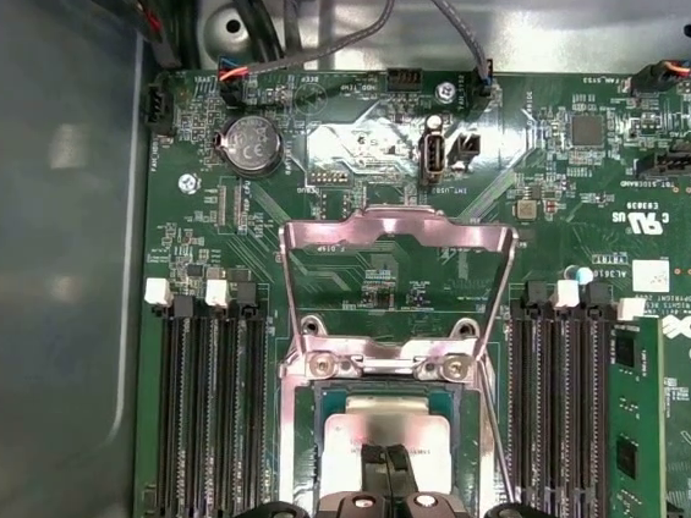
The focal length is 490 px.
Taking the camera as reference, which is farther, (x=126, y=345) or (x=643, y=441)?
(x=126, y=345)

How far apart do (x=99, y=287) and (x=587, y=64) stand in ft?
0.655

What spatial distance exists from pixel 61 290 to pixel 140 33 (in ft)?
0.329

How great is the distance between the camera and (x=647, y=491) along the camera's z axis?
0.140 meters

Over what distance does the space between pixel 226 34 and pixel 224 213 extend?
78 millimetres

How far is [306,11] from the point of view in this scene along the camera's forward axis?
0.200m

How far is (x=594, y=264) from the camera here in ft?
0.564

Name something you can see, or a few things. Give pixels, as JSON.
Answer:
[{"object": "cpu cover", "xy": [394, 222]}]

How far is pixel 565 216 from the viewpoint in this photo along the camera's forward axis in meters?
0.173

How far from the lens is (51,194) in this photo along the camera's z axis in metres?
0.133

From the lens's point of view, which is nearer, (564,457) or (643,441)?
(643,441)

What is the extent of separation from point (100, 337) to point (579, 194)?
0.173m

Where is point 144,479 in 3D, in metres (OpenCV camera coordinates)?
(-0.072, 0.079, 0.173)

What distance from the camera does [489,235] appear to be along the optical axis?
123 mm

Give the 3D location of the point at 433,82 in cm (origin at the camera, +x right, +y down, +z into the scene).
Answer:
(3.3, -6.6, 18.0)

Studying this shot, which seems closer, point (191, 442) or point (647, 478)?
point (647, 478)

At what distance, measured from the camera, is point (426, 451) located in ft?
0.531

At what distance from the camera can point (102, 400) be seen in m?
0.159
